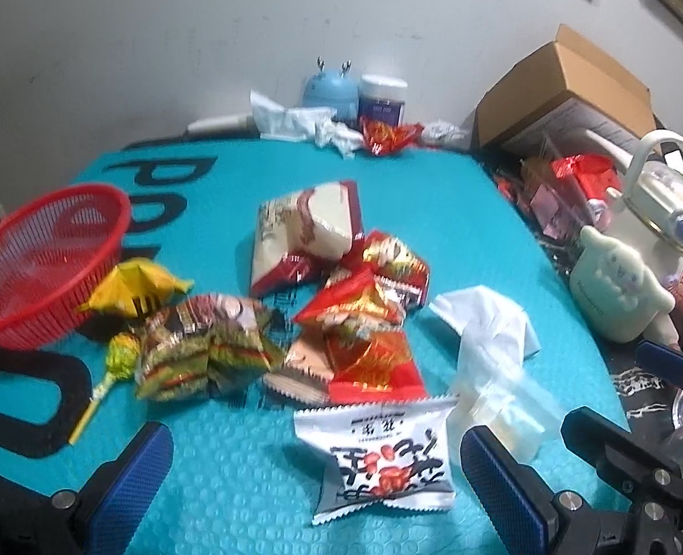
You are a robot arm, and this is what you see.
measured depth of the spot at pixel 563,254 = 14.0 in.
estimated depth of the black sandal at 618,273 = No black sandal in this image.
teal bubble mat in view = Yes.
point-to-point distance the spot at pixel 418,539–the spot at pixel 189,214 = 12.9 in.
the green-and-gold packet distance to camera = 6.2 in.
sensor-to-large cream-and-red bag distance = 9.3 in.
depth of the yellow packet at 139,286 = 7.2 in.
